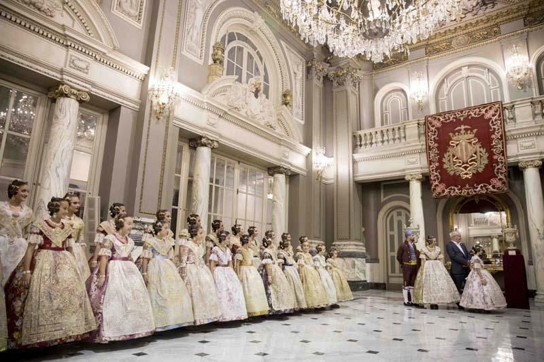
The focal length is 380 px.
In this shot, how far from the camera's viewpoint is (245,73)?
9.38 meters

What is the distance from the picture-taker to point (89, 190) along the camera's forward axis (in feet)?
19.6

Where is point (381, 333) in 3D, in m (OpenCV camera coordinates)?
(1.34, 1.88, 4.63)

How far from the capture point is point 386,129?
36.3 feet

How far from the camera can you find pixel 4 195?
5.03m

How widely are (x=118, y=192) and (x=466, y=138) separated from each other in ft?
28.4

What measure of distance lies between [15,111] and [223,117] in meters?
3.78

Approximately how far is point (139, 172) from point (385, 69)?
946 centimetres

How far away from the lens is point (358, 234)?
10883 mm

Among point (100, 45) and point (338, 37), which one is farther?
point (338, 37)

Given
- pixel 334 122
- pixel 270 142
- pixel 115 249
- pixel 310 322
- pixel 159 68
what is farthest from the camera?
pixel 334 122

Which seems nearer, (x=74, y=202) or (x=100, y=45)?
(x=74, y=202)

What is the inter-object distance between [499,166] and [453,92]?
314cm

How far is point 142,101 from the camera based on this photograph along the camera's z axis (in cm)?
639

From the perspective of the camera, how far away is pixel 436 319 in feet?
19.3

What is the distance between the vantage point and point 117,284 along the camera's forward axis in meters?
3.68

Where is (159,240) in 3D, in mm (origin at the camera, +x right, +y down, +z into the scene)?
(-1294, 688, 4332)

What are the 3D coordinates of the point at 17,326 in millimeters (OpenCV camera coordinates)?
(-2097, 1198, 3104)

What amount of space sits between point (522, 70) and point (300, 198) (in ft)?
22.3

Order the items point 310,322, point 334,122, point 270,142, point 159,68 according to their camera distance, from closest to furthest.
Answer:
point 310,322
point 159,68
point 270,142
point 334,122

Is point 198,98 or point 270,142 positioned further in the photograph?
point 270,142

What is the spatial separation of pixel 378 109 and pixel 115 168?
29.9 feet

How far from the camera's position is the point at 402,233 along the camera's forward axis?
11625mm
